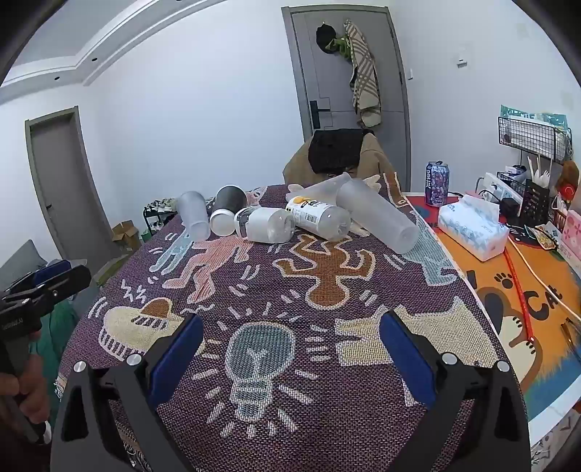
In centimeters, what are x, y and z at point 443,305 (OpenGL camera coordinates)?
(19.6, -7.2, -23.0)

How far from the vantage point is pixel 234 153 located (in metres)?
1.740

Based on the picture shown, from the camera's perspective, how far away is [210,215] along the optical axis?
61.1 centimetres

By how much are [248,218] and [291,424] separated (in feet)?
1.130

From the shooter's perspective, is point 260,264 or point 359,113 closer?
point 260,264

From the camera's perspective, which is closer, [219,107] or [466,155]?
[466,155]

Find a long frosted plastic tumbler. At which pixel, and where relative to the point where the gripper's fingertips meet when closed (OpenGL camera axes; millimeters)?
[378,218], offset (149, 88, -232)

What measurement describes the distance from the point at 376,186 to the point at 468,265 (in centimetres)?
33.6

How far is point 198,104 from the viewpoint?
1513 millimetres

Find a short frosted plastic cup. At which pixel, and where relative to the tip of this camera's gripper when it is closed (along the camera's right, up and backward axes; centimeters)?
(193,215), offset (-23.1, 11.5, -36.1)

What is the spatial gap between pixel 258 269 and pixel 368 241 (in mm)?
201

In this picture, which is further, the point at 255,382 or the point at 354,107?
the point at 354,107

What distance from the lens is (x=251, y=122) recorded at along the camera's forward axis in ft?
5.235

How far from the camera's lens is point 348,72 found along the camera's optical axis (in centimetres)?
129.1

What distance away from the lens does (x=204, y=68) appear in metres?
1.327

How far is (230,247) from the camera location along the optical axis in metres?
0.444

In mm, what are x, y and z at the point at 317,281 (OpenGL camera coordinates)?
(39, -47, -318)

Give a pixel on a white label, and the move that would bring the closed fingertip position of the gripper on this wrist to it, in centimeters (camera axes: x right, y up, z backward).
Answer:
[264, 224], offset (-4.8, 8.0, -27.0)

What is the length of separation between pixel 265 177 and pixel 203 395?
1.824m

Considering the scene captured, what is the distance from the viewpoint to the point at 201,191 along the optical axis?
1941 mm
